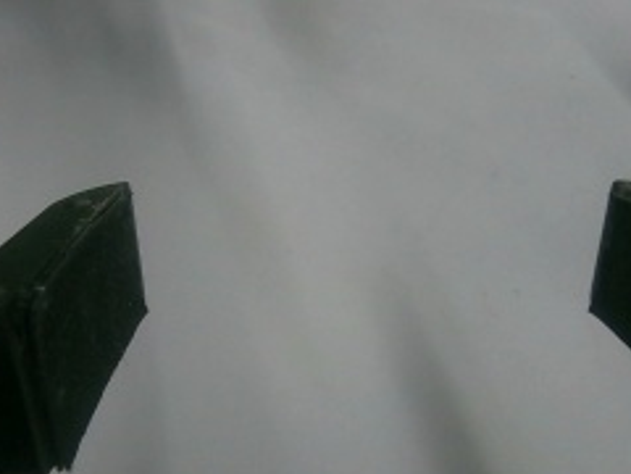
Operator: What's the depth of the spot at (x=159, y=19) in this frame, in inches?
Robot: Depth: 11.8 inches.
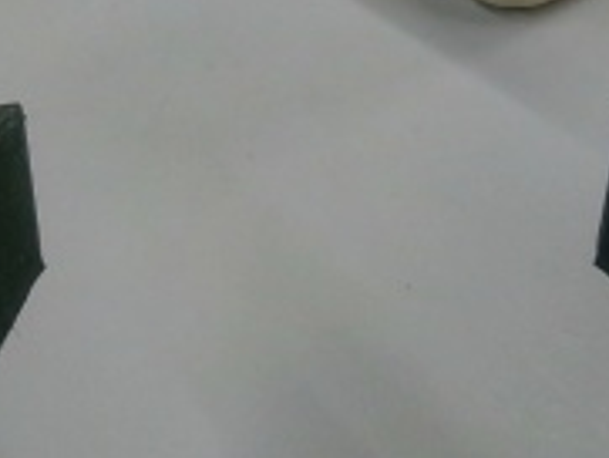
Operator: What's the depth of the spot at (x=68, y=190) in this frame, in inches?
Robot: Depth: 9.0 inches.
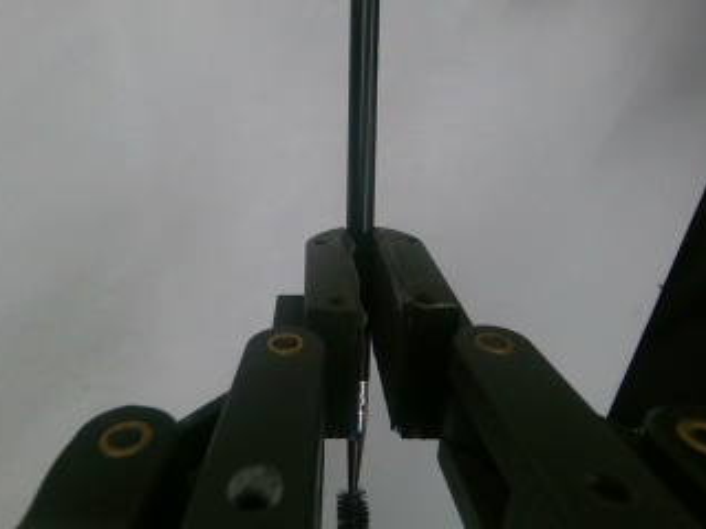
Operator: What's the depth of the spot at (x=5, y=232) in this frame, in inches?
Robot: Depth: 6.2 inches.
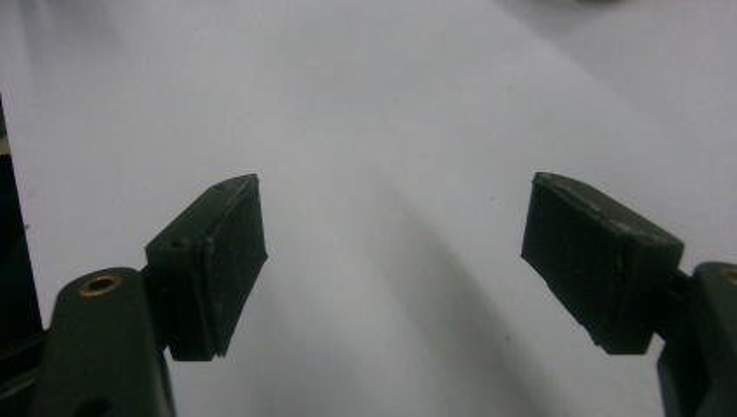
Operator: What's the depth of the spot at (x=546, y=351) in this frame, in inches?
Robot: Depth: 4.9 inches.
